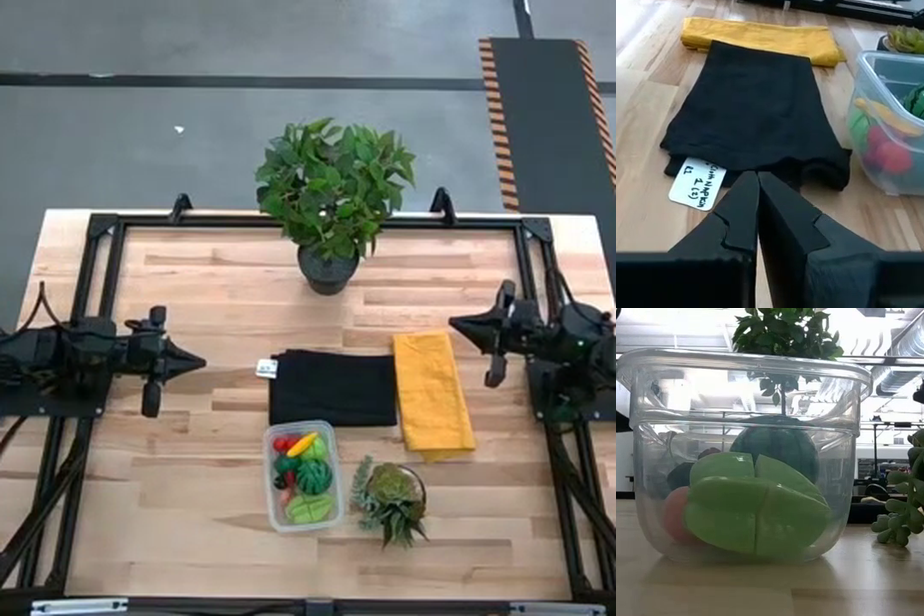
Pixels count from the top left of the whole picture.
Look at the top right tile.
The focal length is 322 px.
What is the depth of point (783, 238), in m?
0.072
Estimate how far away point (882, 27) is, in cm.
65.8
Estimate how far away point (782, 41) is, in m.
0.501
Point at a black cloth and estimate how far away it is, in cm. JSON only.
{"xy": [755, 109], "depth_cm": 34.0}
